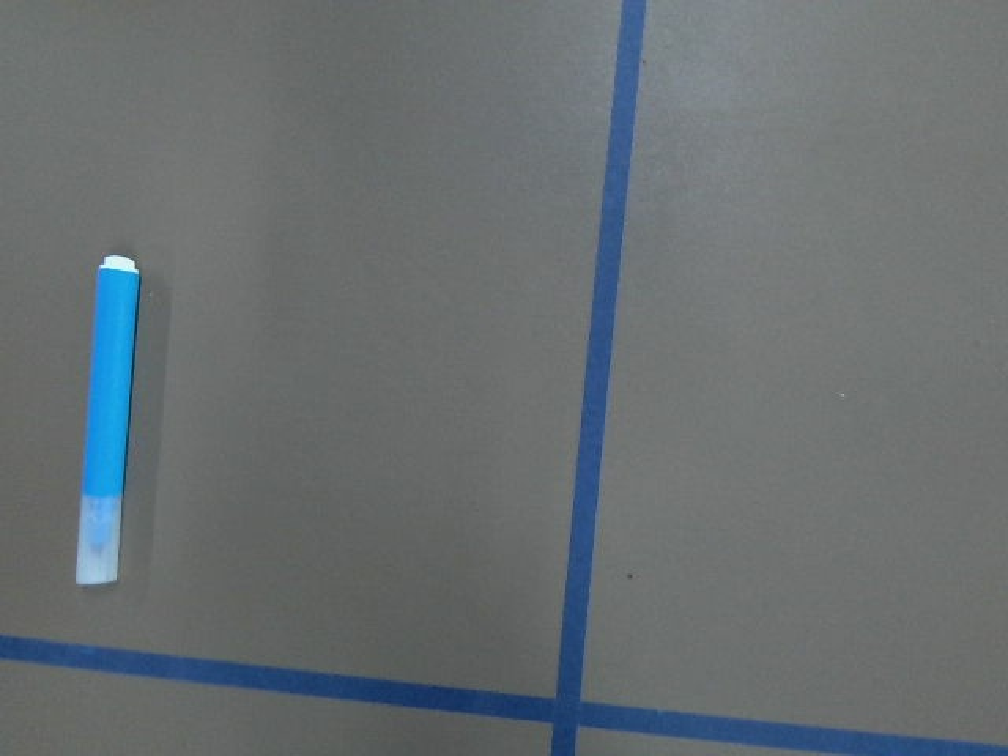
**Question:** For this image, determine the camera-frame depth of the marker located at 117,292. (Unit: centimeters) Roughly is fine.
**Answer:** about 30 centimeters

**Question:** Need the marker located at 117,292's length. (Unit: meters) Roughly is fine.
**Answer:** about 0.14 meters

